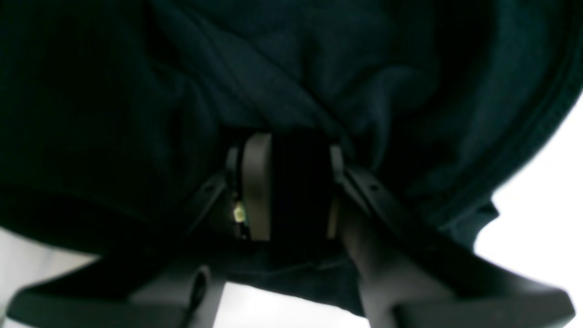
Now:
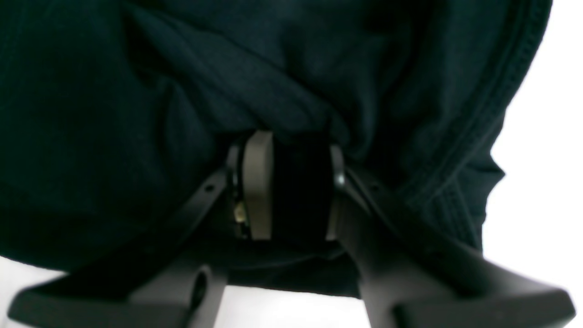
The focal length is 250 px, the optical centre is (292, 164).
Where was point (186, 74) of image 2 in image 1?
moved
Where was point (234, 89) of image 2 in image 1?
moved
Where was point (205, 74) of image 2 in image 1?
moved
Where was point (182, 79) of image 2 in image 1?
moved
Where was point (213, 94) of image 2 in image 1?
moved
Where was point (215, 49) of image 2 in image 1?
moved
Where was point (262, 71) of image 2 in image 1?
moved
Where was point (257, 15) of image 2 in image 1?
moved
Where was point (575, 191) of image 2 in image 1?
out of view
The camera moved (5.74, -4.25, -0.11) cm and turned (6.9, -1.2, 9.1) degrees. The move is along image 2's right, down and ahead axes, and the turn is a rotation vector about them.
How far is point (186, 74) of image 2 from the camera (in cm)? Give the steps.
In image 1: it moved, so can't triangulate
Depth by eye ≈ 10.6 cm
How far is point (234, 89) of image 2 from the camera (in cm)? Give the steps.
In image 1: it moved, so can't triangulate
Depth by eye ≈ 10.5 cm
